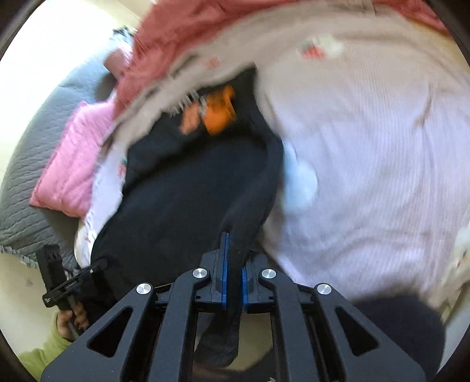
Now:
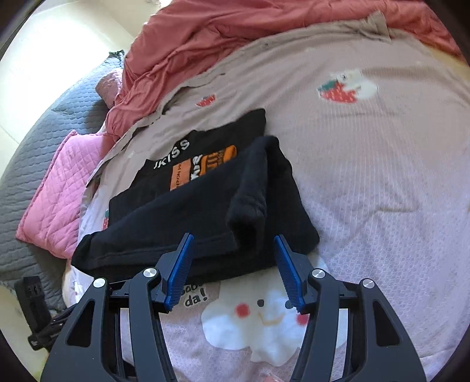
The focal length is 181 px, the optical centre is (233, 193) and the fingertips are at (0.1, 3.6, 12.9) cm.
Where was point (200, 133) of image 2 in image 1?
[206, 85]
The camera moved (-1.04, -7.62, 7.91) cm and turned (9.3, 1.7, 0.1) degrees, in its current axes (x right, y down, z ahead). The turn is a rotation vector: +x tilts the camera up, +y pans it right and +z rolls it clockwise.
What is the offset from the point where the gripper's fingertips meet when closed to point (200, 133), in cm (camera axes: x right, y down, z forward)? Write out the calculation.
In image 1: (206, 85)
Lens distortion: too large to triangulate
Depth by eye ~ 31.5 cm
Right of the camera ~ -6.0 cm
Down from the camera ~ -11.1 cm
From the fingertips = (right, down, depth) - fingertips = (-6.0, -11.1, 31.5) - (0.1, 3.6, 12.9) = (-6.1, -14.7, 18.6) cm
Between the fingers? no
